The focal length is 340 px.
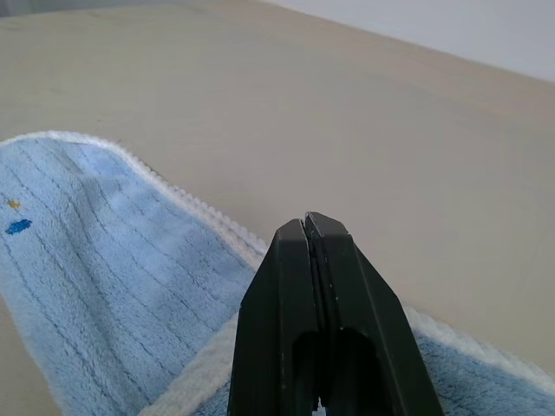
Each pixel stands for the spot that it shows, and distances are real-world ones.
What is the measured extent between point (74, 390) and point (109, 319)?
0.084ft

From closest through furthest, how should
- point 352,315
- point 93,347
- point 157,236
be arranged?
point 352,315 < point 93,347 < point 157,236

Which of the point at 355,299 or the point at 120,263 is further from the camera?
the point at 120,263

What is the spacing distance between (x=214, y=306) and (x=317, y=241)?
0.070 metres

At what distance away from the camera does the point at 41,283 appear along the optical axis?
135 millimetres

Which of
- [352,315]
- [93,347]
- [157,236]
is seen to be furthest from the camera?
[157,236]

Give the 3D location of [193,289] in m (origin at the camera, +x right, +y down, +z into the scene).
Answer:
(-0.031, 0.032, 0.134)

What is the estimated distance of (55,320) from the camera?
121mm

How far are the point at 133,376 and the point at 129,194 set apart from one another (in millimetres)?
108

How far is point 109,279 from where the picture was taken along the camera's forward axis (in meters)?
0.139

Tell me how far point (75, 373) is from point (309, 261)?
0.089 m

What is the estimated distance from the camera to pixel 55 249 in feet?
0.479

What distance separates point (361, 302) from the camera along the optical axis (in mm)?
62

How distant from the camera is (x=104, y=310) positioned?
128 millimetres

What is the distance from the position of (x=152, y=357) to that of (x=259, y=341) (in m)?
0.072

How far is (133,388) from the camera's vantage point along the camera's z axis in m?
0.105

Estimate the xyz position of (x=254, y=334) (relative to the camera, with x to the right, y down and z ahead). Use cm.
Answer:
(-0.3, 2.2, 6.1)

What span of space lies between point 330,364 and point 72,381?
89mm

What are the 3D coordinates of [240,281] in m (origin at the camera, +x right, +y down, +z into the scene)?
(-0.013, 0.030, 0.139)

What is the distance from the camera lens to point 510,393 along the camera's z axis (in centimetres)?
8.8

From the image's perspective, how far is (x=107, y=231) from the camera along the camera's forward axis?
0.163m

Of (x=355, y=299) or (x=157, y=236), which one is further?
(x=157, y=236)
